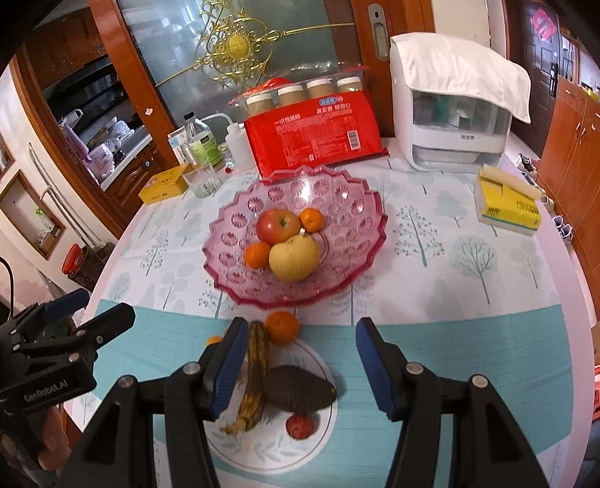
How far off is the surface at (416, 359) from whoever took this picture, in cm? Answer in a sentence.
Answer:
The camera sees the surface at (416, 359) at a depth of 24 centimetres.
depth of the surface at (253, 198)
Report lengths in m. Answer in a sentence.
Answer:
The estimated depth of the surface at (253, 198) from the camera is 0.42 metres.
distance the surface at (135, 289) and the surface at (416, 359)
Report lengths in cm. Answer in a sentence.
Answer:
In the real scene, the surface at (135, 289) and the surface at (416, 359) are separated by 55 centimetres, point to point.
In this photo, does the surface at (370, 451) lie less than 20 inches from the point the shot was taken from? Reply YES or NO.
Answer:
YES.
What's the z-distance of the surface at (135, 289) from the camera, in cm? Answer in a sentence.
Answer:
Along the camera's viewing axis, the surface at (135, 289) is 43 centimetres out.
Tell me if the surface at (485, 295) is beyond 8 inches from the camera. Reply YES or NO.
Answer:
YES.
